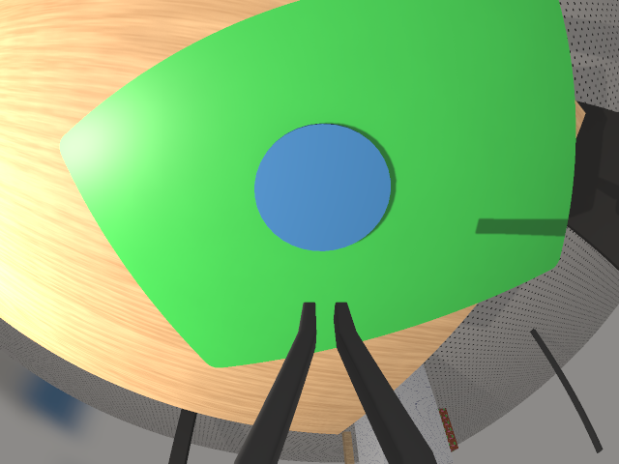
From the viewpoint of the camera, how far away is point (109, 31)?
131mm

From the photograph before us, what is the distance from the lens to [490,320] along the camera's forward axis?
166.8 cm

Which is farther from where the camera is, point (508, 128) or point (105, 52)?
point (508, 128)

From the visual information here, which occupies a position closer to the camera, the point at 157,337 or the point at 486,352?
the point at 157,337

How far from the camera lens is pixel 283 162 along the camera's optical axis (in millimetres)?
189

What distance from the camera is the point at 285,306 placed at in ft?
0.862

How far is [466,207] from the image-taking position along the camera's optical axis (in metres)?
0.213

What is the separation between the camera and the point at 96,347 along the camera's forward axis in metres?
0.316

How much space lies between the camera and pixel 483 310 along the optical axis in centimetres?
160.2

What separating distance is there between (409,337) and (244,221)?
0.758 feet

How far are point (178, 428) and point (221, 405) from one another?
141.6 centimetres

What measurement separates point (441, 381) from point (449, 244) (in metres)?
2.518

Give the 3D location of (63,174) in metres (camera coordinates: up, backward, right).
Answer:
(0.054, -0.185, -0.233)

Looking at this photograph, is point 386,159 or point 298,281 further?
point 298,281

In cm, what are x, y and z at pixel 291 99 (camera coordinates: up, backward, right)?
(8.9, -17.0, -1.2)

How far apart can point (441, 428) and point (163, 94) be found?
1.695 metres

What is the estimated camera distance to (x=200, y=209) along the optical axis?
0.685 feet
